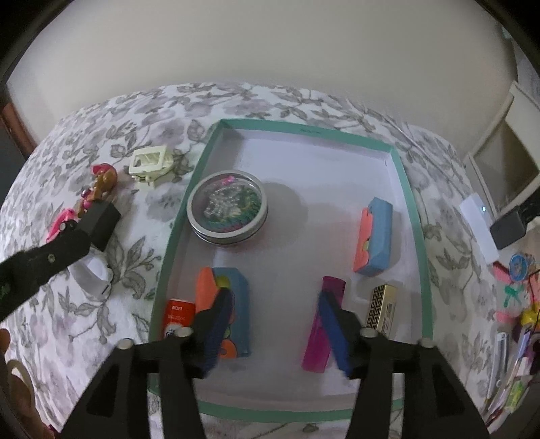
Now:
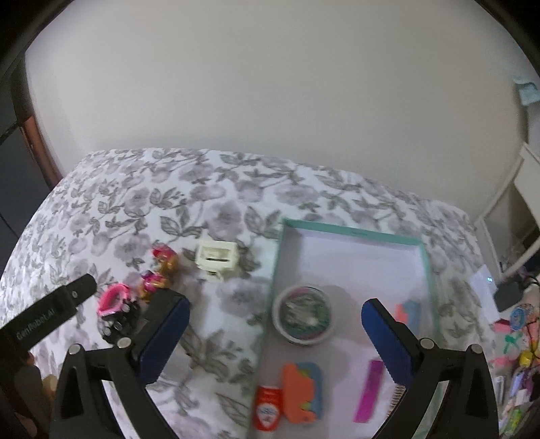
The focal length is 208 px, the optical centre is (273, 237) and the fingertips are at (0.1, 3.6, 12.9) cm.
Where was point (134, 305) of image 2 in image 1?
[71, 223]
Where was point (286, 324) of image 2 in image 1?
[203, 217]
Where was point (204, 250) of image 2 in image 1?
[137, 158]
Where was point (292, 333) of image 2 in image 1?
[208, 226]
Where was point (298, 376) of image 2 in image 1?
[213, 284]
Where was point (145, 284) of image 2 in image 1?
[84, 202]
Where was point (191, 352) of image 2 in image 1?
[113, 265]
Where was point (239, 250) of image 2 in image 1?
[174, 157]
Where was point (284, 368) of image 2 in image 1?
[199, 276]
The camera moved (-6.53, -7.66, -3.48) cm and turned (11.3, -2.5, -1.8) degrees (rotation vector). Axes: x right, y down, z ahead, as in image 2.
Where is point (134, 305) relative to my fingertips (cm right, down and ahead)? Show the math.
In image 1: (71, 223)
Lens distortion: too large to triangulate
Depth by eye ~ 20.8 cm
Right of the camera ~ -17.4 cm
Down from the camera ~ 8.5 cm
From the fingertips = (right, down, depth) - fingertips = (-17.4, 8.5, 20.8) - (0.1, 3.6, 12.9) = (-17.5, 4.9, 7.9) cm
Is that point where the fingertips would close? no
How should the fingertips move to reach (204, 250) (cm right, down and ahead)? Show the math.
In image 1: (137, 158)
Lens distortion: too large to triangulate
Depth by eye ~ 26.1 cm
Right of the camera ~ -9.1 cm
Down from the camera ~ 1.6 cm
From the fingertips = (right, down, depth) - fingertips = (-9.1, 1.6, 26.1) - (0.1, 3.6, 12.9) = (-9.2, -2.0, 13.2) cm
Is that point where the fingertips would close? no
